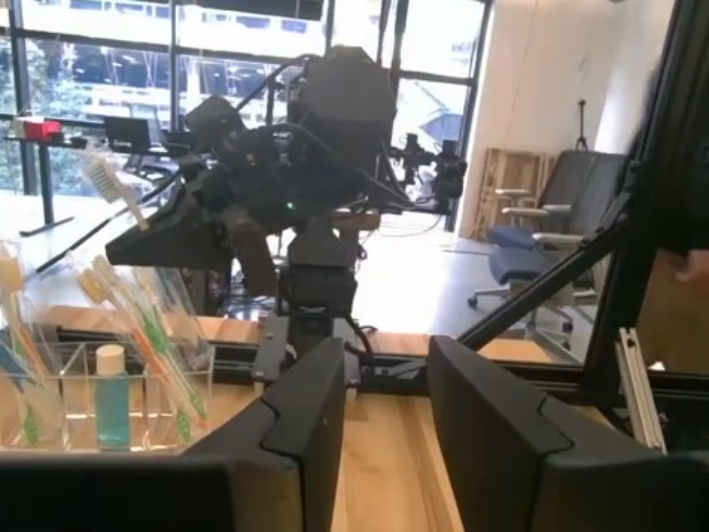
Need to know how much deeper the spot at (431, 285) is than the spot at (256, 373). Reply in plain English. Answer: Subtracting the depth of the spot at (256, 373) from that of the spot at (431, 285) gives 3.00 m.
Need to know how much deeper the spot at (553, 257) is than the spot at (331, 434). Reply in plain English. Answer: Subtracting the depth of the spot at (331, 434) from that of the spot at (553, 257) gives 2.42 m.
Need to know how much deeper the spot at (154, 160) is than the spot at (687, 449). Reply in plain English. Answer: Subtracting the depth of the spot at (687, 449) from that of the spot at (154, 160) gives 3.18 m.
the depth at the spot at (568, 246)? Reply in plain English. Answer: The camera is separated from the spot at (568, 246) by 2.16 m.
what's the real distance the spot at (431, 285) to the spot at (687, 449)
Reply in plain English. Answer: Taking depth into account, the spot at (431, 285) and the spot at (687, 449) are 2.95 m apart.
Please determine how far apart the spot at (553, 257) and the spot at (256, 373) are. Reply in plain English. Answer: The spot at (256, 373) lies at a distance from the spot at (553, 257) of about 2.26 m.
